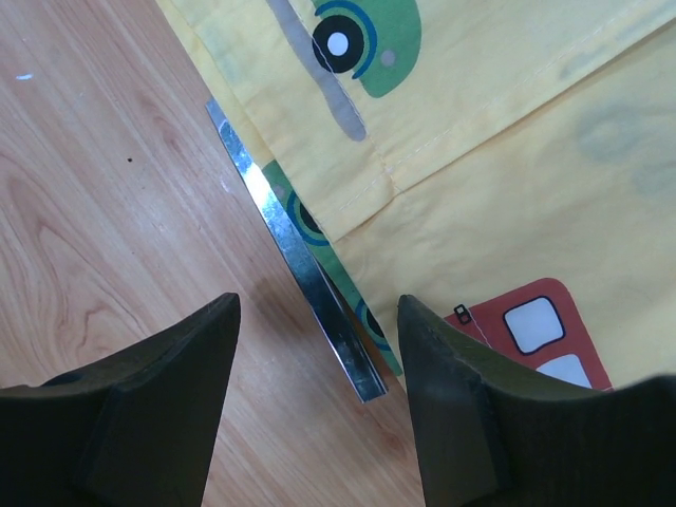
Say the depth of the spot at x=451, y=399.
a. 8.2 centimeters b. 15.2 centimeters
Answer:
a
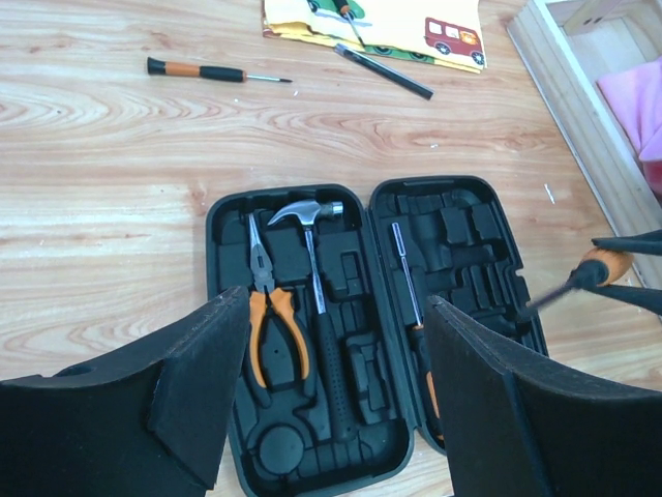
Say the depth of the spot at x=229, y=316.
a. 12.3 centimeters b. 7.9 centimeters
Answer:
a
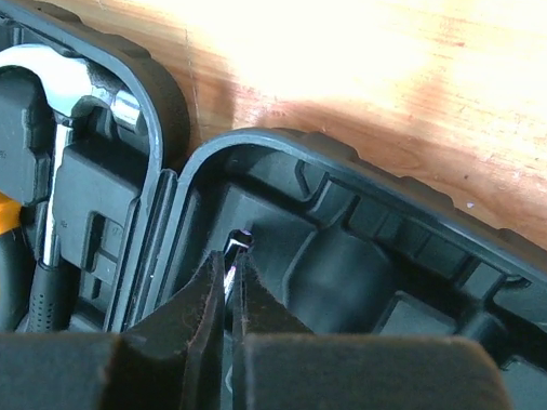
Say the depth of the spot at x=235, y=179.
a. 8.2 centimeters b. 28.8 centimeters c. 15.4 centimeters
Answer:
c
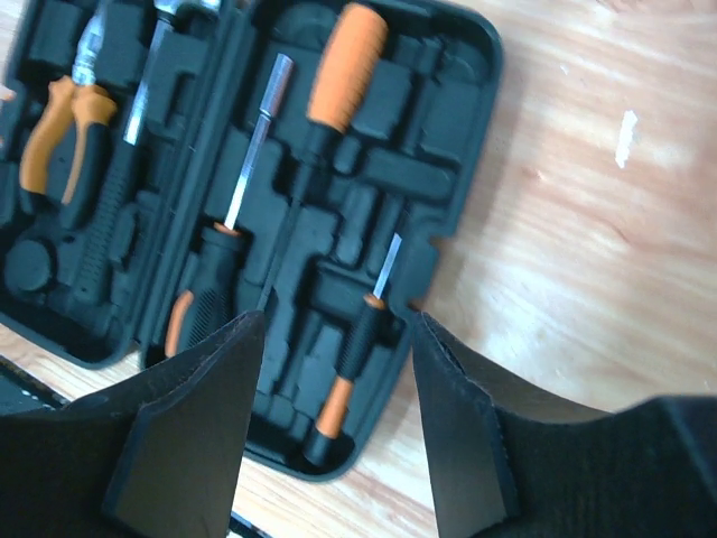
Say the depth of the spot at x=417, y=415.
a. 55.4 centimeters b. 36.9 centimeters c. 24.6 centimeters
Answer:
c
